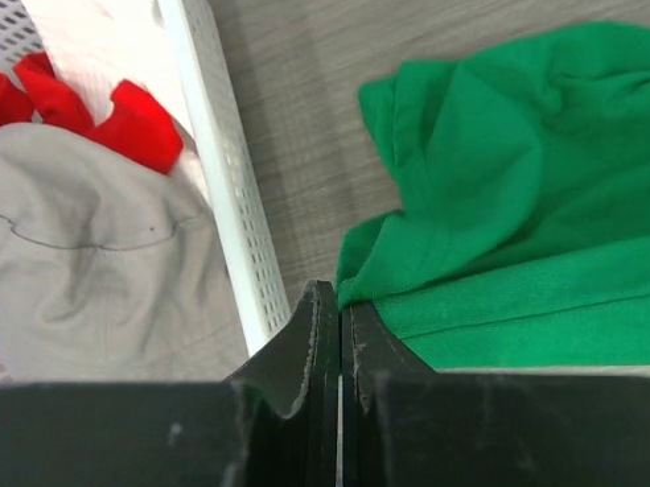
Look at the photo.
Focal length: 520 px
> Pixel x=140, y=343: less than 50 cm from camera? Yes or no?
Yes.
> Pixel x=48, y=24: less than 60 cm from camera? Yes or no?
Yes.
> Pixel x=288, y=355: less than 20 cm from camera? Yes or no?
Yes.
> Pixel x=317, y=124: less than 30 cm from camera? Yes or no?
No.
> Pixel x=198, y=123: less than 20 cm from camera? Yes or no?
No.
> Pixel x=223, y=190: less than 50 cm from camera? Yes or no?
Yes.
